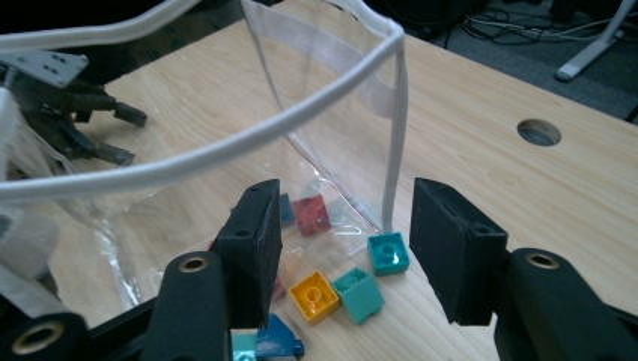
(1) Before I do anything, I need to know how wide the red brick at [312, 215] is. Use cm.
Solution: 3.1 centimetres
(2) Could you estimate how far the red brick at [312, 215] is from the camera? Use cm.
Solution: 32.6 centimetres
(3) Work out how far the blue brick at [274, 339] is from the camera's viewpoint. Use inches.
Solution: 9.8 inches
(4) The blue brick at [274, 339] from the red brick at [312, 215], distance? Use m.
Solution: 0.118 metres
